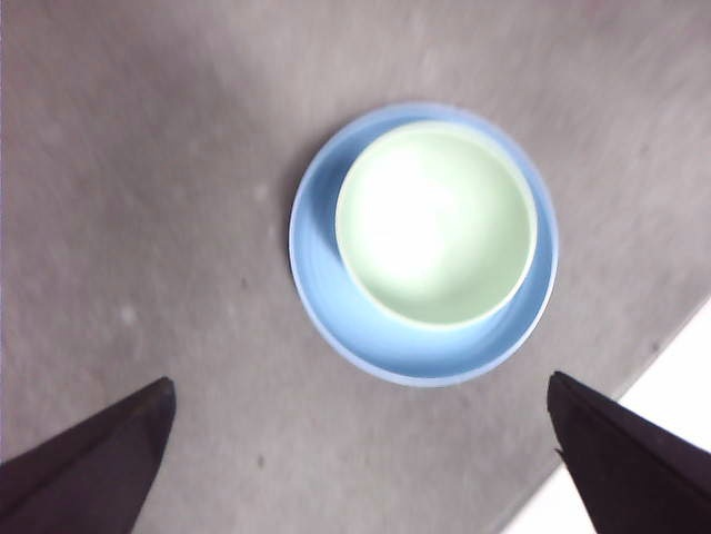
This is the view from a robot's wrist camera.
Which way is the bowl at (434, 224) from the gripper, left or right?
Right.
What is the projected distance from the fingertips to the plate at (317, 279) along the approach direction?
Around 23.6 cm.
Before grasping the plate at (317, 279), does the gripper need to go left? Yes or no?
Yes.
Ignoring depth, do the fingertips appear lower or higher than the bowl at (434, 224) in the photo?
Lower.
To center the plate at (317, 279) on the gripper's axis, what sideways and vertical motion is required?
3.5 cm to the left / 6.6 cm down.
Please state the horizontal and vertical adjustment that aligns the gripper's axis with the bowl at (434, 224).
5.4 cm to the right / 3.5 cm down.
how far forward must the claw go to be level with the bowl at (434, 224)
Around 27.4 cm.
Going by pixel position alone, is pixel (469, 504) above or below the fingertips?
Below.
